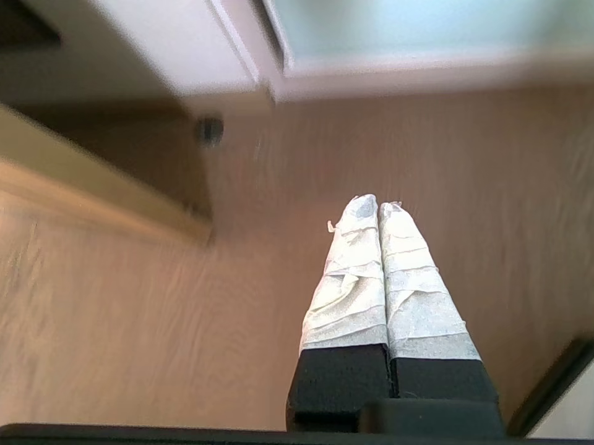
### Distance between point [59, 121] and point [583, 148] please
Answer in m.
1.069

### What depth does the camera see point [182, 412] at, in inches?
28.7

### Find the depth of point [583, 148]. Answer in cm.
68.2

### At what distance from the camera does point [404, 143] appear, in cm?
75.8

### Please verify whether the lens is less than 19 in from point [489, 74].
No

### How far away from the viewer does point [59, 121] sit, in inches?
36.7

